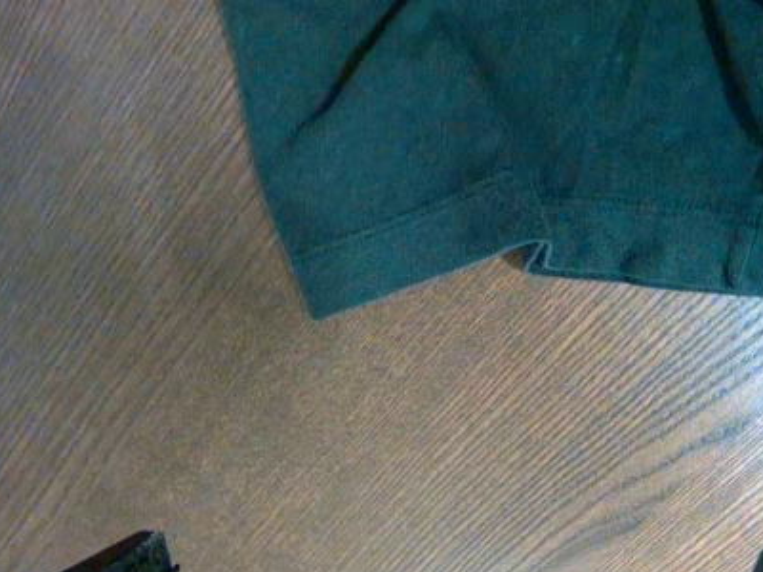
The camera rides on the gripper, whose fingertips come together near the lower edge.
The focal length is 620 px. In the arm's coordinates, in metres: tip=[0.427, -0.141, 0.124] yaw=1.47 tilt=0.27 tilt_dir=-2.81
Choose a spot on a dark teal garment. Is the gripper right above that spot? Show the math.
Dark teal garment: at (660, 142)
Spot straight below the gripper: (505, 371)
Offset right in the picture ≈ 0.048 m
Offset up in the picture ≈ 0.077 m
Picture right, in the arm's axes = (cos(yaw), sin(yaw)) = (cos(1.47), sin(1.47)) = (0.101, 0.995)
Picture up, in the arm's axes = (-sin(yaw), cos(yaw)) = (-0.995, 0.101)
Move = offset right × picture right + offset up × picture up = 0.048 × (0.101, 0.995) + 0.077 × (-0.995, 0.101) = (-0.072, 0.056) m
Target = tip + move = (0.427, -0.141) + (-0.072, 0.056) = (0.355, -0.085) m
Distance to move = √((-0.072)² + 0.056²) = 0.091 m
Lined up (within 0.02 m)? 0.091 ≥ 0.02, so no
